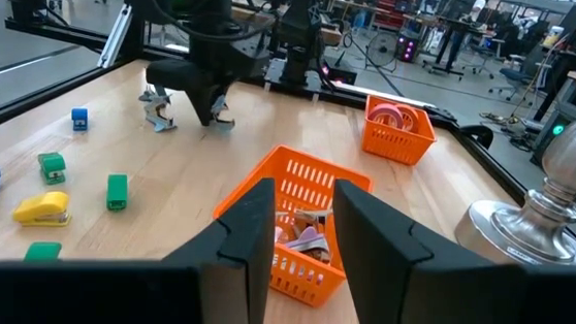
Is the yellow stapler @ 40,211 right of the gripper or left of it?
Left.
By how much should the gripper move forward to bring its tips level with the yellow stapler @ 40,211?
Around 13.6cm.
